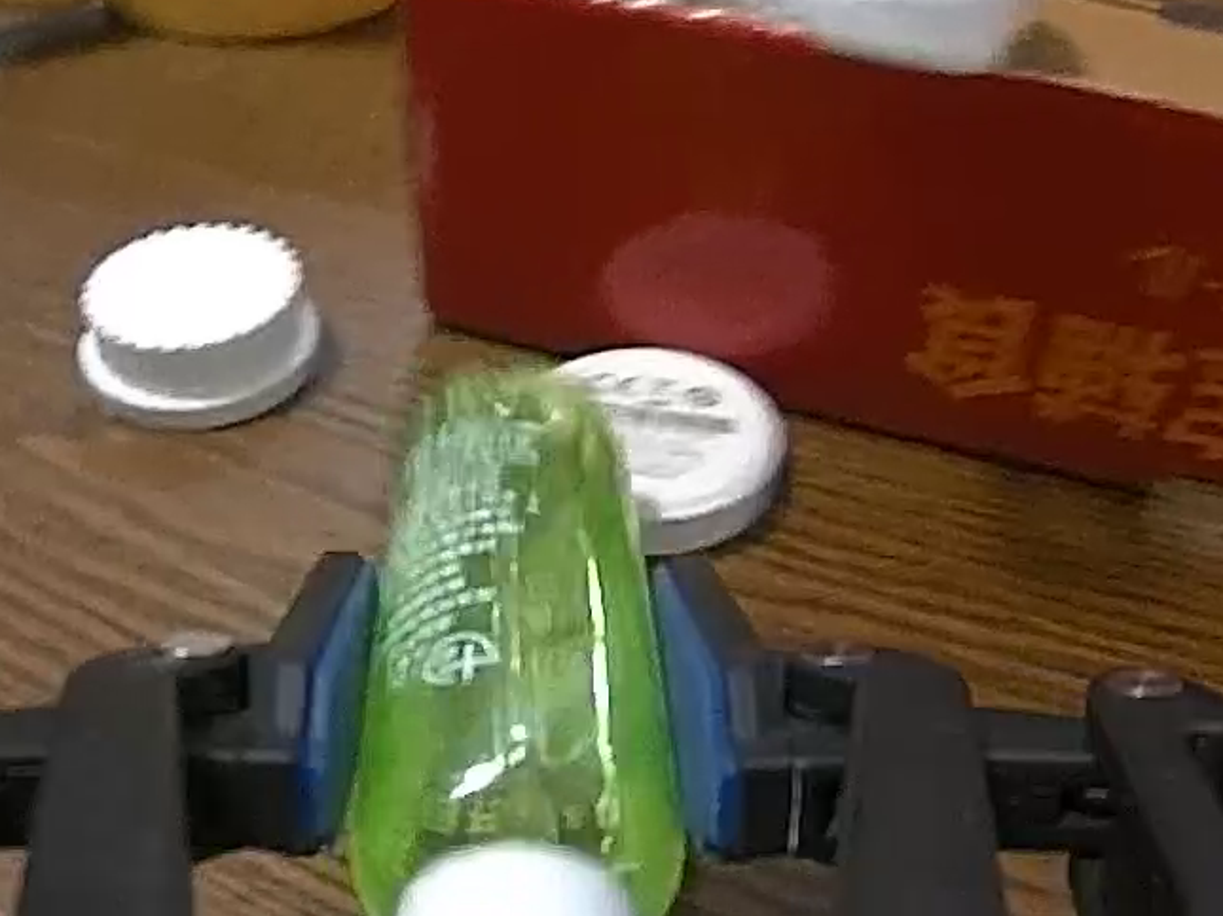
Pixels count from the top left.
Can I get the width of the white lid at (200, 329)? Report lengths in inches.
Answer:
About 1.6 inches across.
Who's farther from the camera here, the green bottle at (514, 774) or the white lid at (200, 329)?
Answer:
Probably the white lid.
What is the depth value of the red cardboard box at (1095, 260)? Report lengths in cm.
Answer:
Its depth is about 19.4 centimetres.
